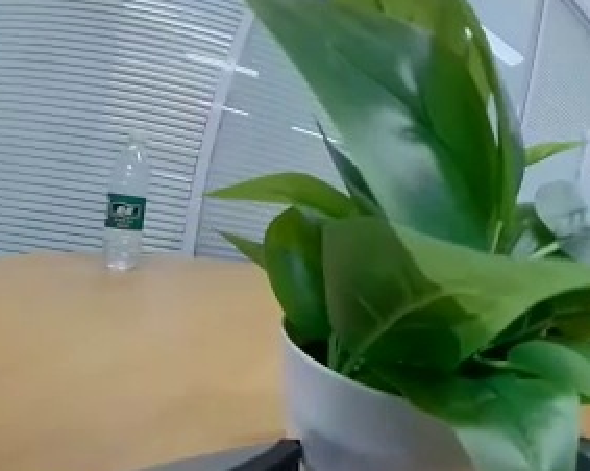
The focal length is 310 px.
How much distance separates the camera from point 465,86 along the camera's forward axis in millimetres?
89

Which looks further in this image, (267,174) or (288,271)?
(267,174)

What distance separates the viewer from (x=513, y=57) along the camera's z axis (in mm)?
1084

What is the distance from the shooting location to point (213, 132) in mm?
920

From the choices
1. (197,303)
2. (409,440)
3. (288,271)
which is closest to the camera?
(409,440)

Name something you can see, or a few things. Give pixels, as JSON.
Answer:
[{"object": "water bottle", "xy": [124, 224]}]

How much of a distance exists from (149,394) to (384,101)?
0.24 metres

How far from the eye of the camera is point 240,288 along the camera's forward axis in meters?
0.55

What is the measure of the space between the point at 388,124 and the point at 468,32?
0.146ft

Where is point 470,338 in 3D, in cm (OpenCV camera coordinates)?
(5.0, 3.0, 7.9)

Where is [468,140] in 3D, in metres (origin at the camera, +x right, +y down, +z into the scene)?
(0.053, -0.033, 0.090)

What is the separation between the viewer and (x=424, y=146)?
93mm

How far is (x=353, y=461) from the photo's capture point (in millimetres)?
93

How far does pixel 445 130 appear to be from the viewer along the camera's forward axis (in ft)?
0.30

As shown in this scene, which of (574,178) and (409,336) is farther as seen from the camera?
(574,178)

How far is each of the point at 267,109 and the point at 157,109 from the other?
0.30 metres

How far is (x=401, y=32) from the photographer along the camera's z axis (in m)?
0.09

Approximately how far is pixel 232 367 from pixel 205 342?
0.189ft
